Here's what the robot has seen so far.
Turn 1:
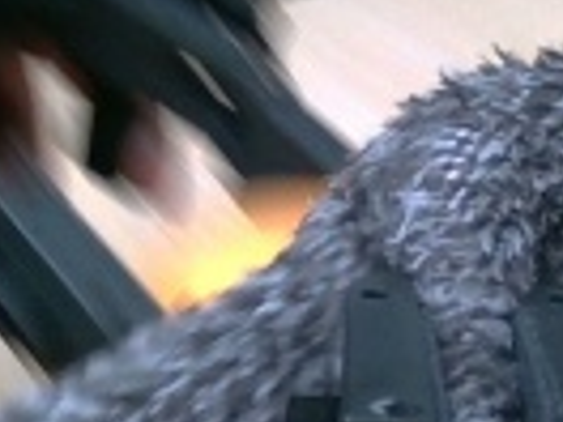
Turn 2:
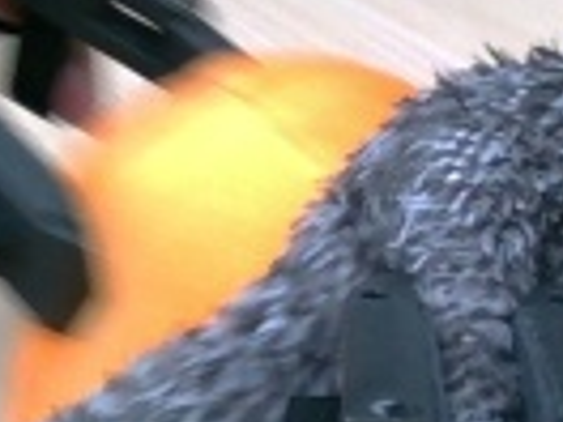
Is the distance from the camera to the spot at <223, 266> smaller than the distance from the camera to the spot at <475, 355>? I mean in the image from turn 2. no
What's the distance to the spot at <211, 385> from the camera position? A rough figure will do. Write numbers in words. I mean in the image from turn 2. eighty-four millimetres
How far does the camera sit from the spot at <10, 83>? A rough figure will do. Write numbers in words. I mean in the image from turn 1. two hundred fifteen millimetres
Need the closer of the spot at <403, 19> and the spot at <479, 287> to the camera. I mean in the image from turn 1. the spot at <479, 287>
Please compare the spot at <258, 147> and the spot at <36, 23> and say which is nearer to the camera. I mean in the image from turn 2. the spot at <258, 147>
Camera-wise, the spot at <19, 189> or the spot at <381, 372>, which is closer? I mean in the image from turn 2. the spot at <381, 372>
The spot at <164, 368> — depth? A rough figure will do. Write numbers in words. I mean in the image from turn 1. eighty-five millimetres
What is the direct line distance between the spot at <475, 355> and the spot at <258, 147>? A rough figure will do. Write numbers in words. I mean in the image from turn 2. eighty-five millimetres
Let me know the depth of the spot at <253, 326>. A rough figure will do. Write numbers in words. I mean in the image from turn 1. eighty-seven millimetres
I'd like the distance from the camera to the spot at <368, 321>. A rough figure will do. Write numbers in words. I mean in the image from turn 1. eighty-four millimetres
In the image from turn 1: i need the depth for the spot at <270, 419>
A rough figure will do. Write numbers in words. eighty-three millimetres
